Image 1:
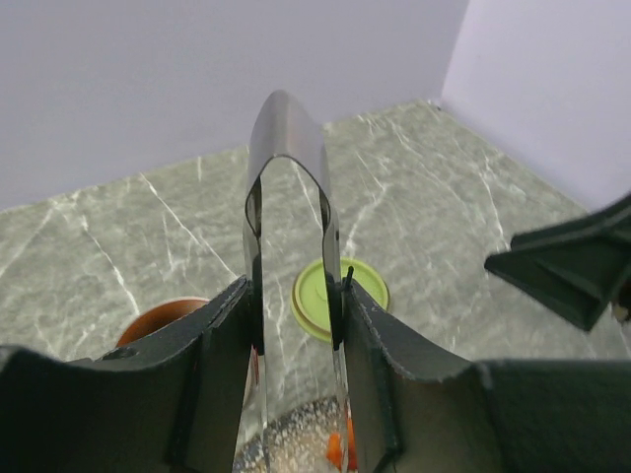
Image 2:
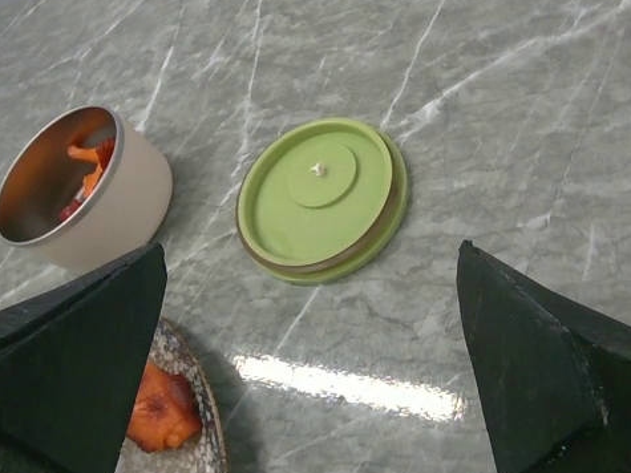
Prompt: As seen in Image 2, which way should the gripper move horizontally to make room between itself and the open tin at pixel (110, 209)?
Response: right

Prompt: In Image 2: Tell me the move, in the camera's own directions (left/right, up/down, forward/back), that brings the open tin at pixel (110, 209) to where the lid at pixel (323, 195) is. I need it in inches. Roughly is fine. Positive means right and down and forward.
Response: (+5, +0, -1)

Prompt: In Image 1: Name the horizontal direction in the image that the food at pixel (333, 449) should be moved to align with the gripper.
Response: left

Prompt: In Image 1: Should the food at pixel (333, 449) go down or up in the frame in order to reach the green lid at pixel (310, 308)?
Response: up

